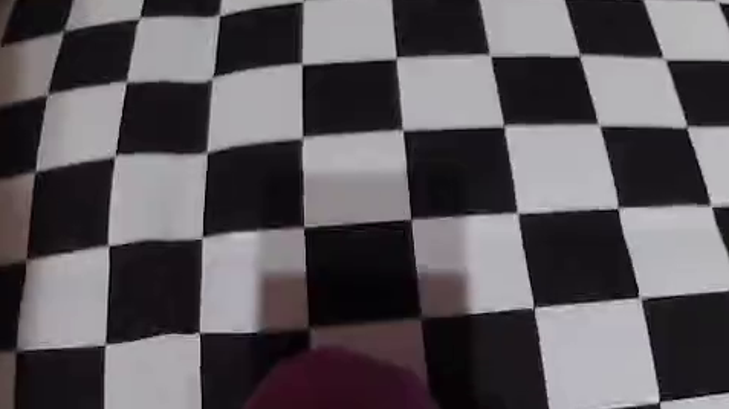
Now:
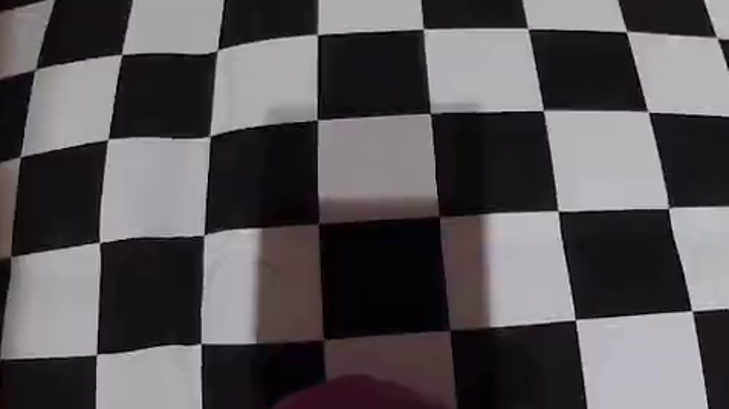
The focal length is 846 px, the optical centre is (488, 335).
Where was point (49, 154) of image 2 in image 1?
[61, 169]
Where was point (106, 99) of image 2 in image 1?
[112, 121]
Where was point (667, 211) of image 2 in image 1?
[616, 211]
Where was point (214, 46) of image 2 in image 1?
[210, 74]
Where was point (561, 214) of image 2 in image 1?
[521, 216]
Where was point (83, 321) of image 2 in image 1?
[92, 315]
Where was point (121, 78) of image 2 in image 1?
[126, 103]
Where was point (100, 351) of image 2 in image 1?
[108, 341]
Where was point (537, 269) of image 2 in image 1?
[499, 264]
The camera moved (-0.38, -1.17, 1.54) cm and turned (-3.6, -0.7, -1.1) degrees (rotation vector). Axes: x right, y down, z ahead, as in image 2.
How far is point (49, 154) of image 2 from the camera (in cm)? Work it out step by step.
Same point in image 1: (61, 169)
Lens distortion: too large to triangulate
Depth: about 13.7 cm
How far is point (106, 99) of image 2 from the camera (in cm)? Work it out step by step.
Same point in image 1: (112, 121)
Lens distortion: too large to triangulate
Depth: about 14.1 cm
